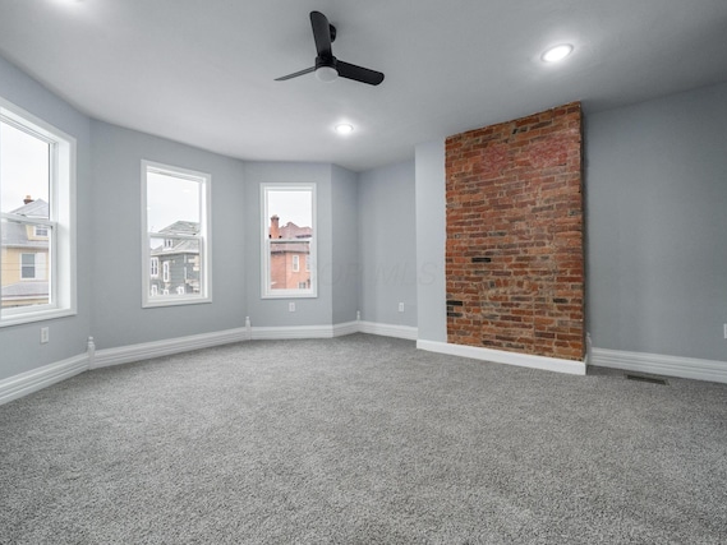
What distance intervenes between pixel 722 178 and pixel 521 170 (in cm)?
155

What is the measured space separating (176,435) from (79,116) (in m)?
3.31

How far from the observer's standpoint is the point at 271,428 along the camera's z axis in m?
2.19

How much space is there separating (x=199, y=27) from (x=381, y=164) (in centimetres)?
333

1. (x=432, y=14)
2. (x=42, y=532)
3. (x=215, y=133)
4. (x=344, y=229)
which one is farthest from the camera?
(x=344, y=229)

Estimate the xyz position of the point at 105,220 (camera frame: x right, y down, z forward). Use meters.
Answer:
(-2.75, -0.56, 3.69)

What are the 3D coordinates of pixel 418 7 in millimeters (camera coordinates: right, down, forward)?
(324, -1577, 2104)

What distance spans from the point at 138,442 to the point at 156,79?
2.70m

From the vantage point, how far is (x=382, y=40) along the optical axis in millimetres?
2391

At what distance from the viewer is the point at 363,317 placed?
18.4ft

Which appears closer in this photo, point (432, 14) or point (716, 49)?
point (432, 14)

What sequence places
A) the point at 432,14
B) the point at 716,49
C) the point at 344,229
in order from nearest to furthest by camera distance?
1. the point at 432,14
2. the point at 716,49
3. the point at 344,229

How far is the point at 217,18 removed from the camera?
215 cm

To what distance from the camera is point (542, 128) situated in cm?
351

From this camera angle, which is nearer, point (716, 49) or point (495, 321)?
point (716, 49)

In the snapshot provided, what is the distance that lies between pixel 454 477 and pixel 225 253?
4.05 meters

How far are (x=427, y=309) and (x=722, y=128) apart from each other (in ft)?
10.1

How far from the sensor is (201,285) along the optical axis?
4.57 metres

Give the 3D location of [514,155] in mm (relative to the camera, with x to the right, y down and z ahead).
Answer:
(1550, -1212, 3682)

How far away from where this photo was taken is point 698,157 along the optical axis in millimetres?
3137

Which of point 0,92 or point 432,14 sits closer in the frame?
point 432,14

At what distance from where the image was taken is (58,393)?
283cm

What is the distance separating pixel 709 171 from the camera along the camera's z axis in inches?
122
